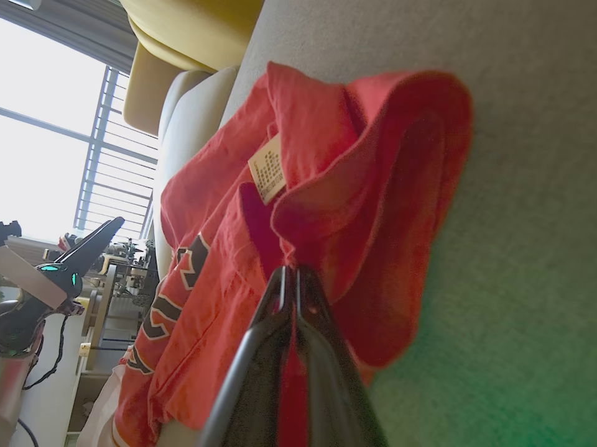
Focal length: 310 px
**What's the camera's distance to the surface at (196, 136)?**
26.3 inches

**How far into the scene is the surface at (36, 182), counting from the camera?**
133.7 inches

**Can you tell how far the surface at (536, 394) is from the camera?**
2.6 inches

